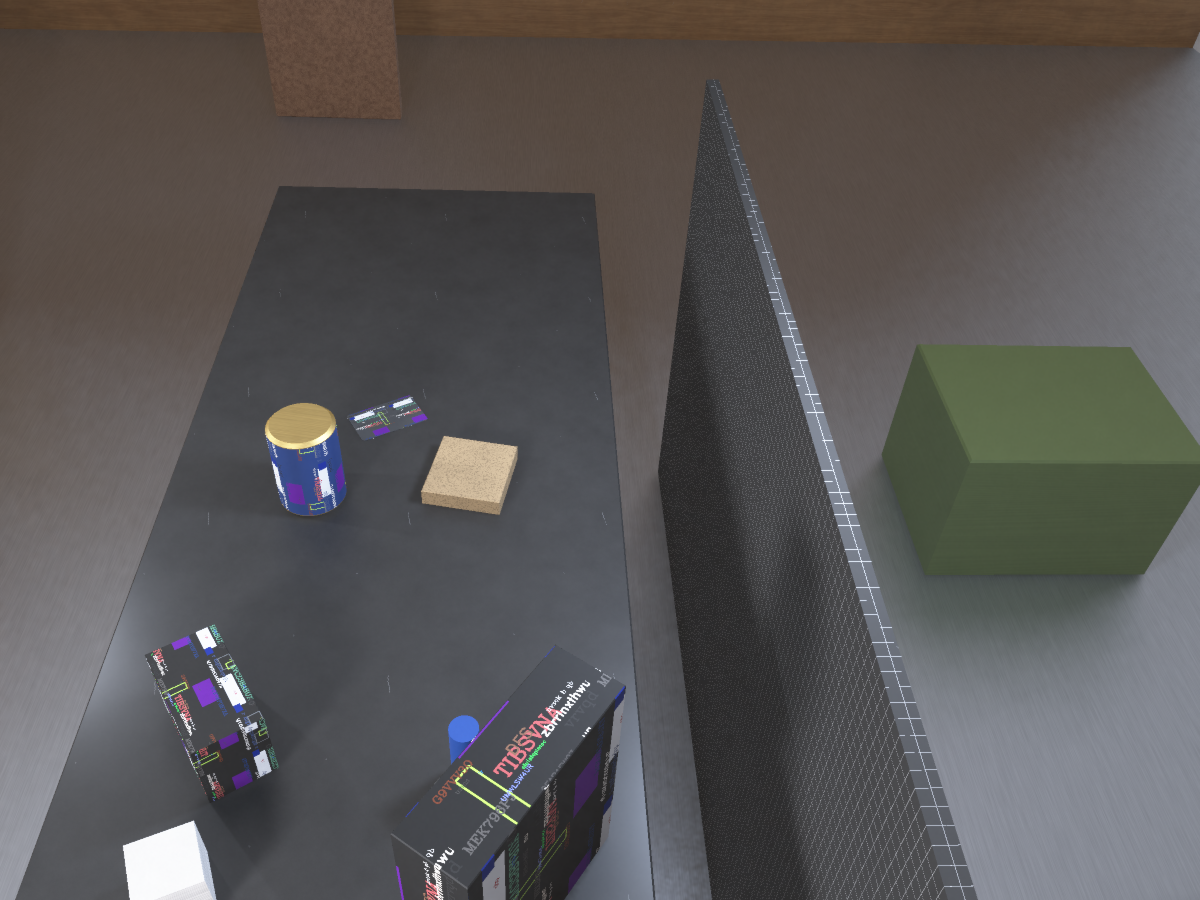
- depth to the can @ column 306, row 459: 1.10 m
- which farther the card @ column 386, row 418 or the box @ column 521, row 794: the card
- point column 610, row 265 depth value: 2.78 m
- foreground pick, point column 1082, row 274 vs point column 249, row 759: point column 249, row 759
